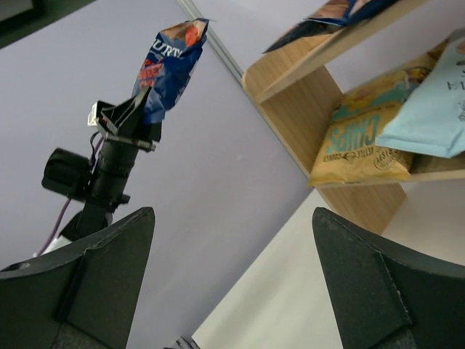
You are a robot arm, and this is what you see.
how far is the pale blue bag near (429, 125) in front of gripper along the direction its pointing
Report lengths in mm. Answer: 184 millimetres
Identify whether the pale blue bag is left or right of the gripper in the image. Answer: right
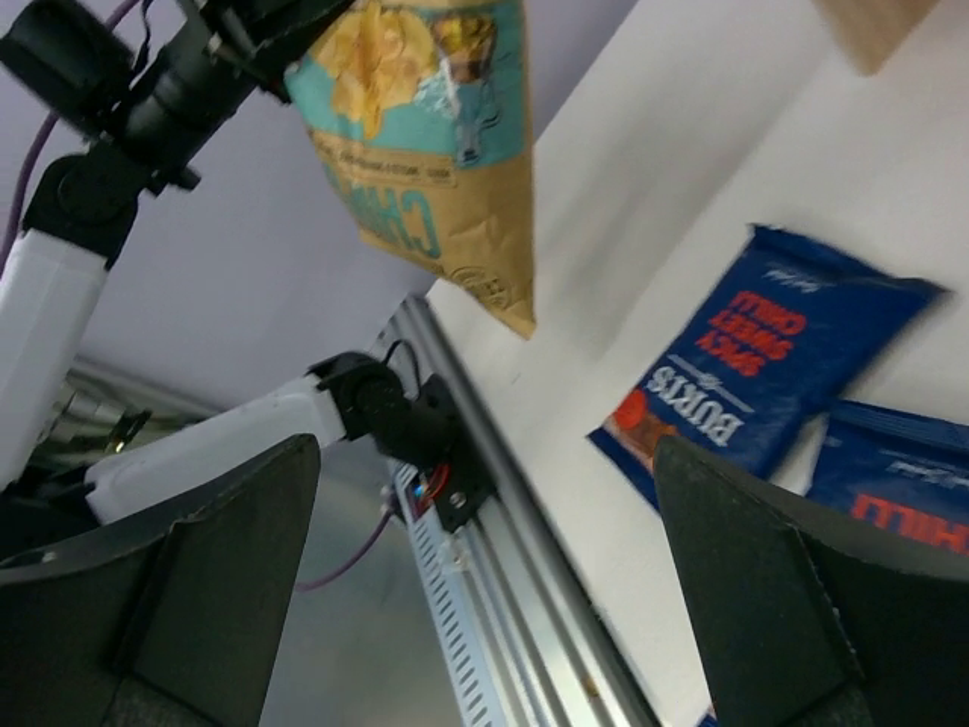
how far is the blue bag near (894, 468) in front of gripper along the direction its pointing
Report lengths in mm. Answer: 61 millimetres
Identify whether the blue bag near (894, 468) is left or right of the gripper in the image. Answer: right
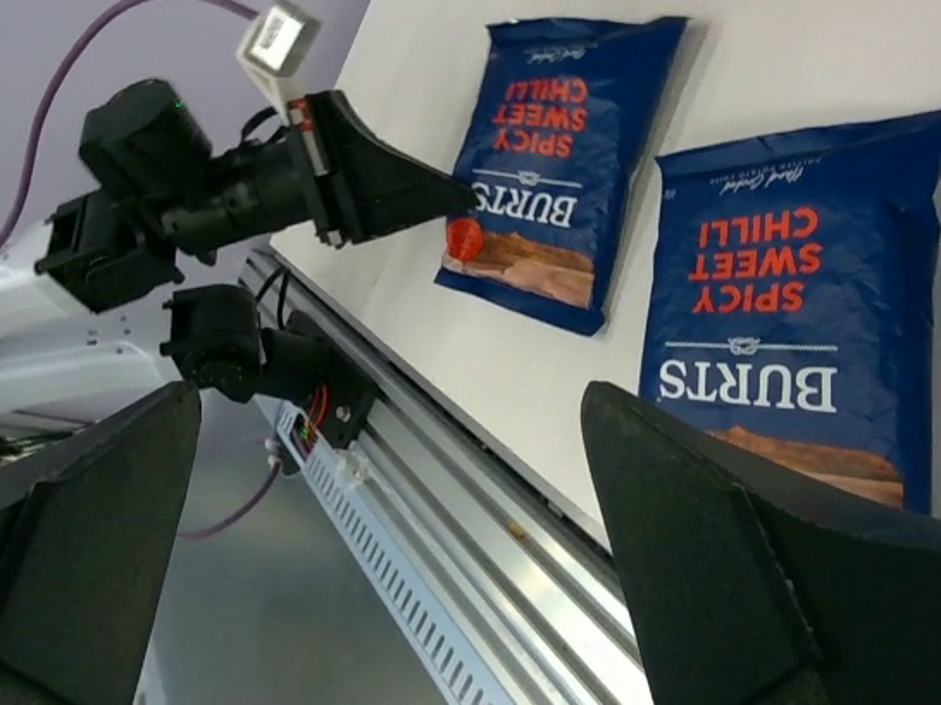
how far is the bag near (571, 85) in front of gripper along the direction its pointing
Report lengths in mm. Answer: 298 millimetres
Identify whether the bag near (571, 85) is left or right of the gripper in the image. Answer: right
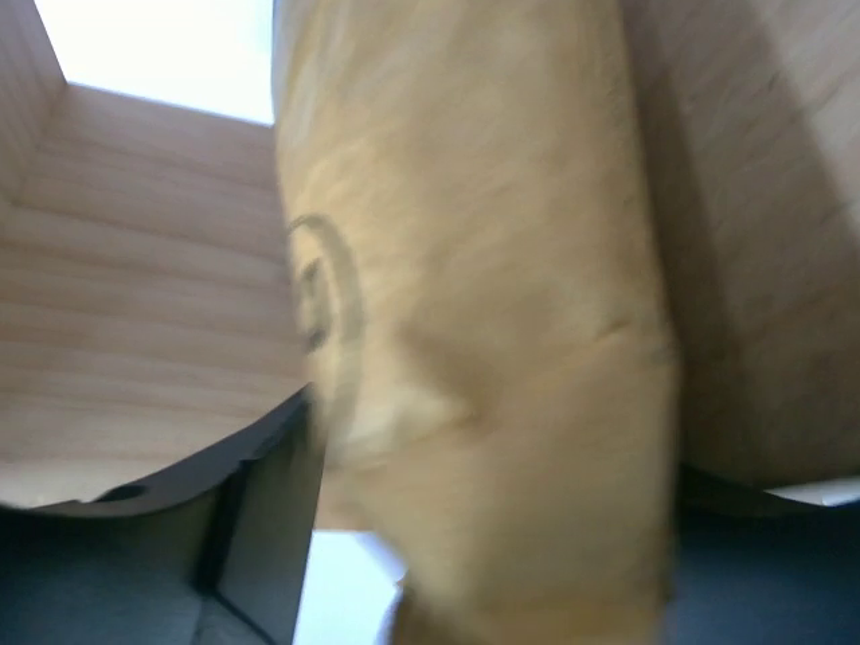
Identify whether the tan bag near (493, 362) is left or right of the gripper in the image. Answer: right
